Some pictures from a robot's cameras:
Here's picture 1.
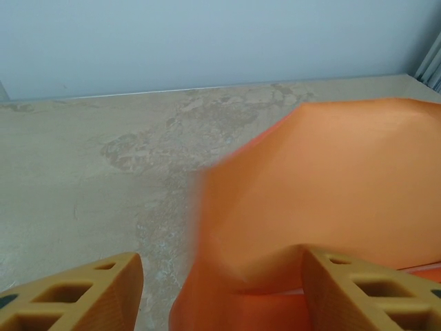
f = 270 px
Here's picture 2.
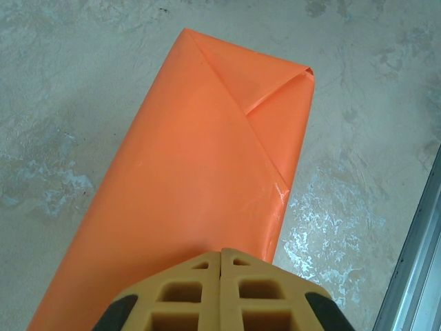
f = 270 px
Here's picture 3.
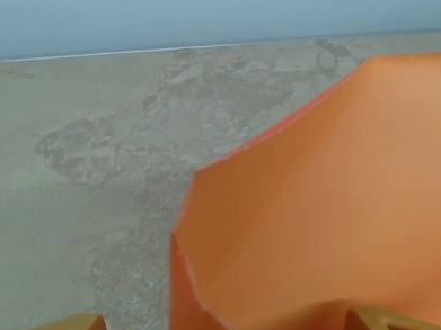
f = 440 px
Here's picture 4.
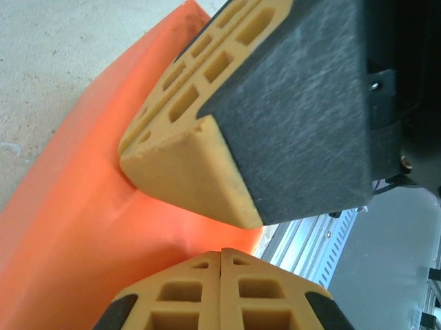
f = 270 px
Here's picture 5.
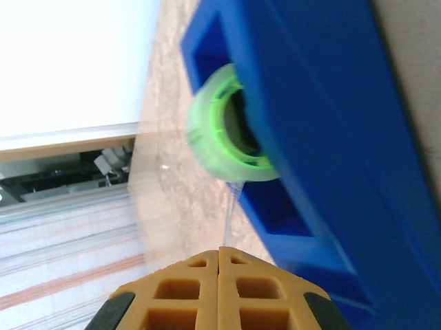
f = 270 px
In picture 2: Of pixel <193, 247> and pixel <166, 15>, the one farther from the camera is pixel <166, 15>.
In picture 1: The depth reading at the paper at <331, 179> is 9 centimeters.
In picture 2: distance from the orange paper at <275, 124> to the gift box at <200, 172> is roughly 4 centimeters
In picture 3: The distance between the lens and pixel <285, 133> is 9 centimeters.
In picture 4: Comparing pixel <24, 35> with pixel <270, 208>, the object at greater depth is pixel <24, 35>.
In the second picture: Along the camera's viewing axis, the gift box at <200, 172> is 10 centimeters out.
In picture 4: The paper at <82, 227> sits 7 centimeters from the camera.
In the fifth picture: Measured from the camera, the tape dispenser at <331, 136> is 9 centimeters away.
